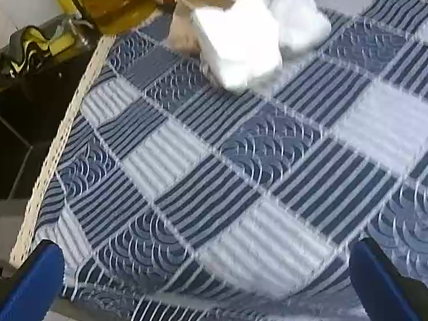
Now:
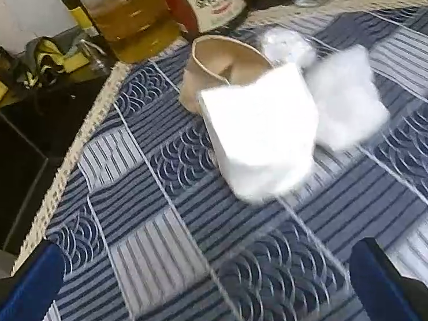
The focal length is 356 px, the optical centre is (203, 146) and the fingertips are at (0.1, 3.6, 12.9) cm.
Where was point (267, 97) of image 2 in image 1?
[243, 14]
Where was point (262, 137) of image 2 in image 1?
[242, 40]
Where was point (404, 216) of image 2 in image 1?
[354, 86]
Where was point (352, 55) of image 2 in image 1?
out of view
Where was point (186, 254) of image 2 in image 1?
[191, 145]
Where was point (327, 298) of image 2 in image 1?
[309, 147]
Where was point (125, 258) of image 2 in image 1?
[136, 164]
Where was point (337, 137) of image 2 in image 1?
[295, 38]
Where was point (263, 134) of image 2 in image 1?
[242, 37]
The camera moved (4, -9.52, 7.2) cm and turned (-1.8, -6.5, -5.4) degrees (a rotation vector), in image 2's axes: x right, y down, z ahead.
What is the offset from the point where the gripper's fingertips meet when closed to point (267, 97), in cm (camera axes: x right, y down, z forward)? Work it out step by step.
Match in image 1: (243, 14)
Lens distortion: too large to triangulate
Estimated depth ≈ 23.5 cm
Right of the camera = (x - centre x) * depth / focal length = (267 - 203) * 23.5 / 356 = 4.2 cm
Down from the camera = (y - centre y) * depth / focal length = (97 - 146) * 23.5 / 356 = -3.2 cm
Offset = (right, down, depth) - fingertips = (4.2, -3.2, 23.5) - (0.1, 3.6, 12.9) = (4.1, -6.8, 10.6) cm
Between the fingers? no
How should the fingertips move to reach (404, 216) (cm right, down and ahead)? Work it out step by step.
Match in image 1: (354, 86)
Lens distortion: too large to triangulate
Estimated depth ≈ 20.6 cm
Right of the camera ≈ 13.3 cm
Down from the camera ≈ 4.6 cm
Offset = (right, down, depth) - fingertips = (13.3, 4.6, 20.6) - (0.1, 3.6, 12.9) = (13.2, 1.0, 7.7) cm
Between the fingers? no
